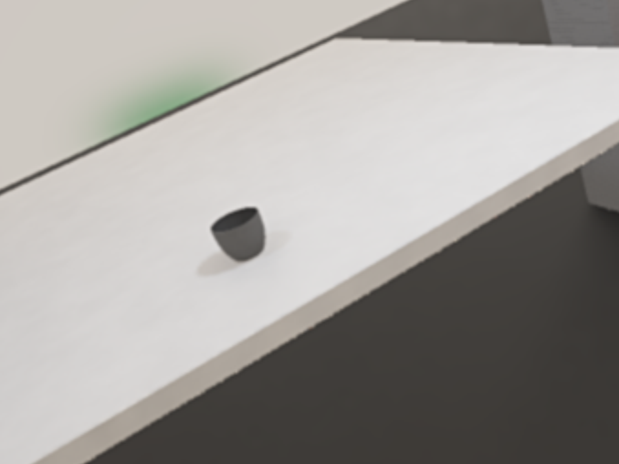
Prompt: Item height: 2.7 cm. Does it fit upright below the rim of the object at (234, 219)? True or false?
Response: true

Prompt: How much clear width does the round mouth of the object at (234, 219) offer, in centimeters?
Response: 5.8

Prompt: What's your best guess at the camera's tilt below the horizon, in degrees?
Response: 23

